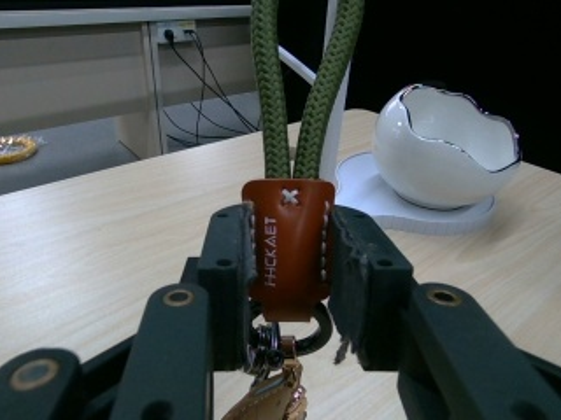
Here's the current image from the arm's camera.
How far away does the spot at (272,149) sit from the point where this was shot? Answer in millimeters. ~104 millimeters
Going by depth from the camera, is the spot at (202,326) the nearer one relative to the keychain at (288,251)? Yes
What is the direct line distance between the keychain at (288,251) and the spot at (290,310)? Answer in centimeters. ~1.6 centimeters
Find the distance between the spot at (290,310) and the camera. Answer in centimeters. ~9.8 centimeters
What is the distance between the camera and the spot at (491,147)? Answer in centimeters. ~39.3 centimeters
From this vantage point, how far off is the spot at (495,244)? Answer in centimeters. ~36.3 centimeters
